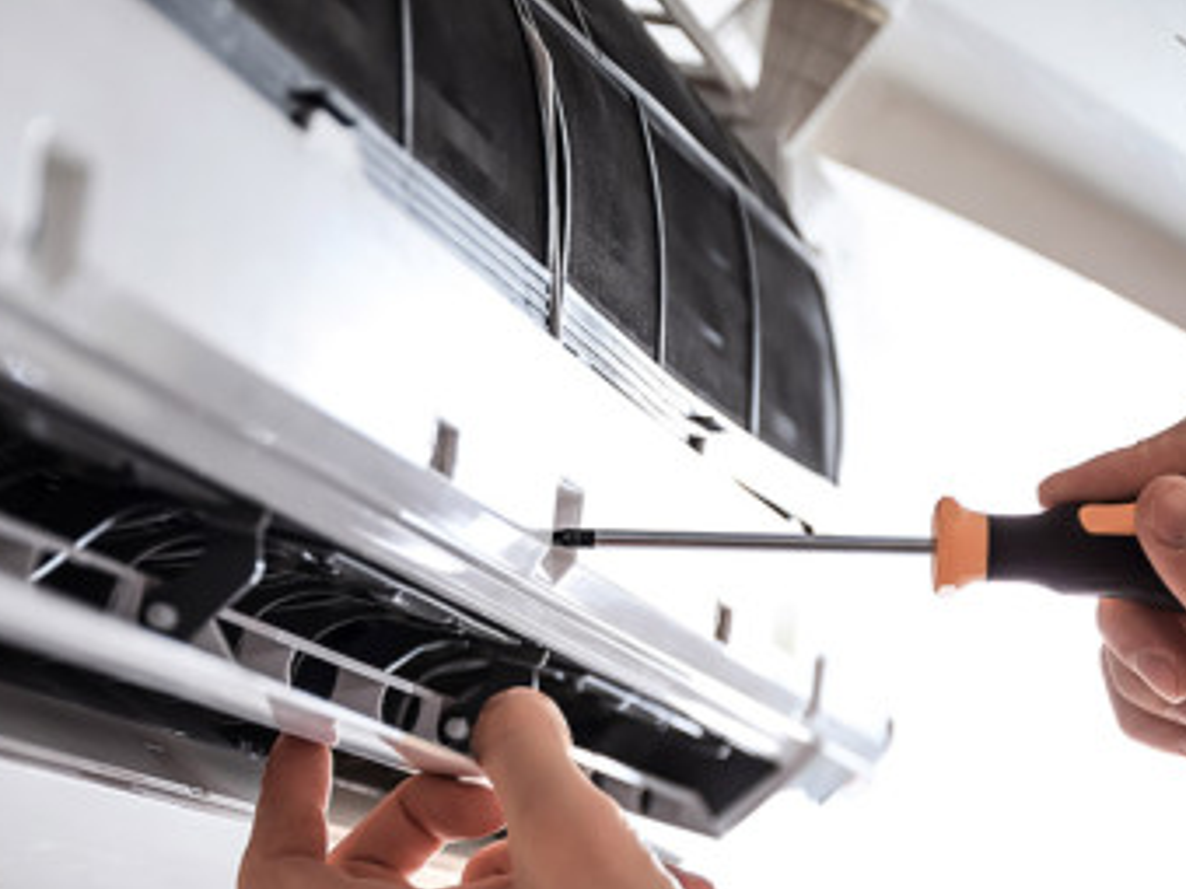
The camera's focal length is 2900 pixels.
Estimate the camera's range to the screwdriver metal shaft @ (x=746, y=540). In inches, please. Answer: 30.2 inches.
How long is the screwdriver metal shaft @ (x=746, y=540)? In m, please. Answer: 0.101 meters.
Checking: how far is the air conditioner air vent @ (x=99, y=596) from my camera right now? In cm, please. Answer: 69.9 centimeters.
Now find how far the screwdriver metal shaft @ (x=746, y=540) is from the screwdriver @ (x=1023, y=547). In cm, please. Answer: 7.2 centimeters.
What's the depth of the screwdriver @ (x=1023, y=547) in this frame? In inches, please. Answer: 29.9 inches.
